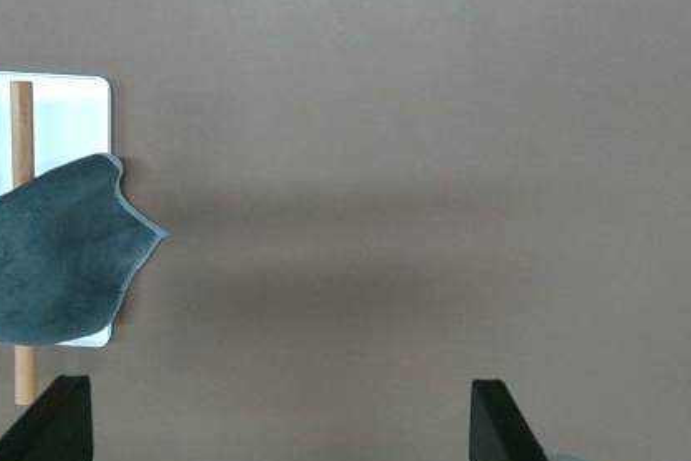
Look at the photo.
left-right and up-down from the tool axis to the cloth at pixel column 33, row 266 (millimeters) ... left 195 / down 46
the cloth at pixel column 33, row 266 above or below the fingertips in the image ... above
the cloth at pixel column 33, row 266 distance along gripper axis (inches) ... 11
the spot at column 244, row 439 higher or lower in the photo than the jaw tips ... lower
